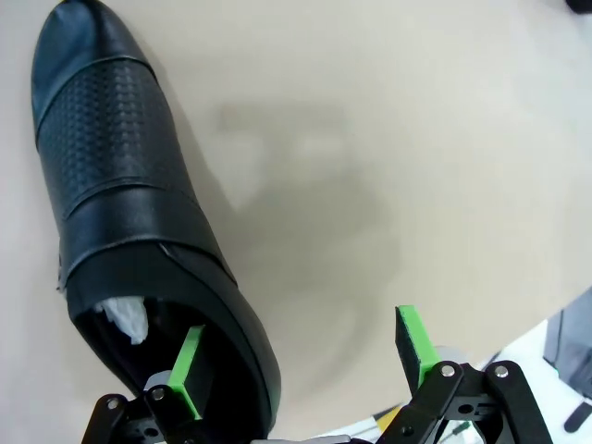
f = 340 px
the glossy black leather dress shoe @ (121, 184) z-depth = 4.7 inches.
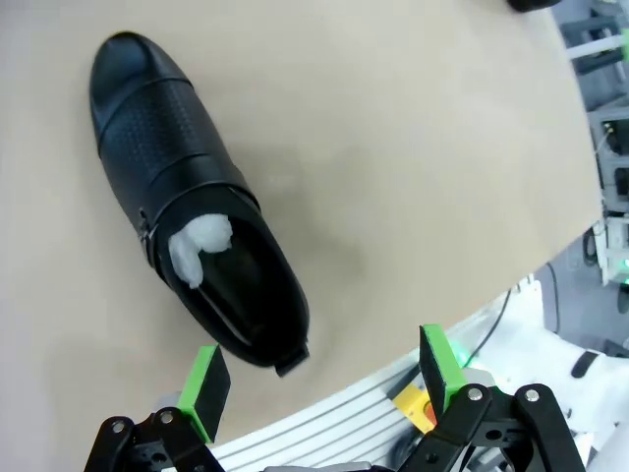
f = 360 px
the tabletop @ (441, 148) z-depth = 13.0 inches.
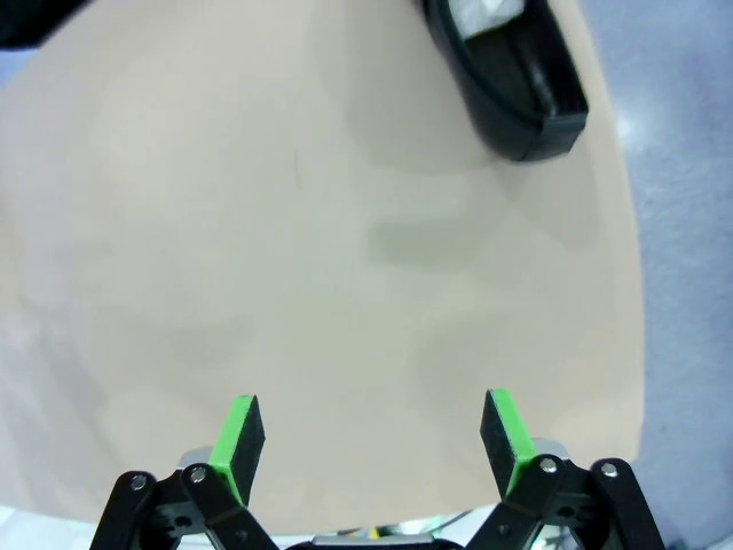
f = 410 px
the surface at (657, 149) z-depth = 40.1 inches.
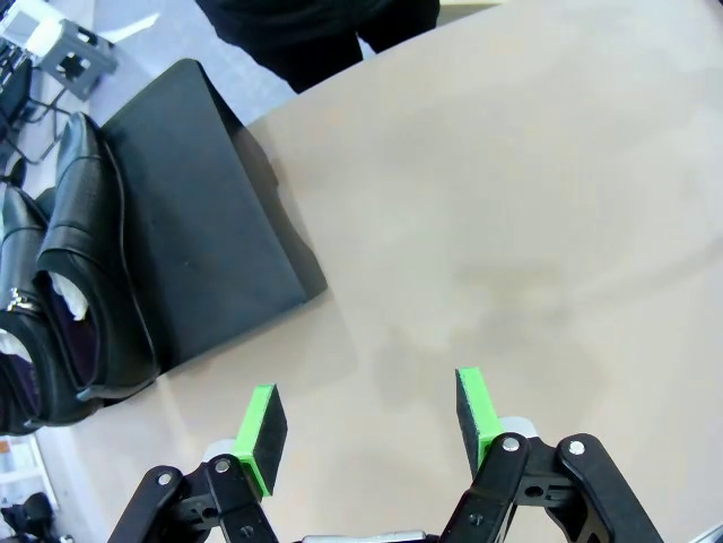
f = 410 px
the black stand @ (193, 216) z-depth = 12.9 inches.
